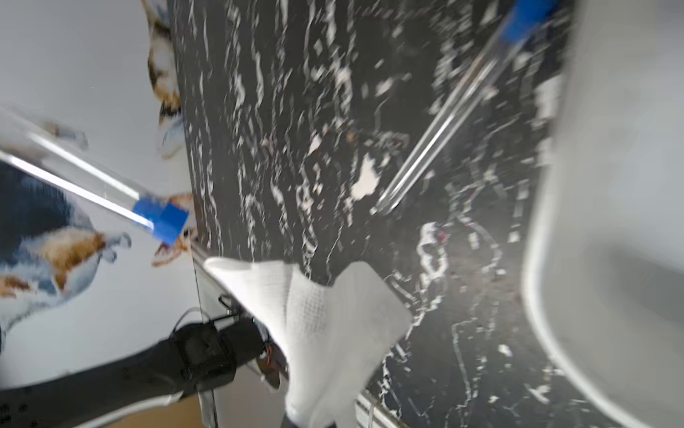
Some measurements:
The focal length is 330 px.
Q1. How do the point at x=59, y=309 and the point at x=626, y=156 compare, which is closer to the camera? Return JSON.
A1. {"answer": "point at x=626, y=156"}

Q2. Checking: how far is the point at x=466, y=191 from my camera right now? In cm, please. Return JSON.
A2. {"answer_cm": 23.5}

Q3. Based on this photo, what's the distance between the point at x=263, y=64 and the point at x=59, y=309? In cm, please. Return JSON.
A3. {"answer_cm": 57.2}

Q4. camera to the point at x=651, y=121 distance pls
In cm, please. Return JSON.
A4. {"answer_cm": 16.7}

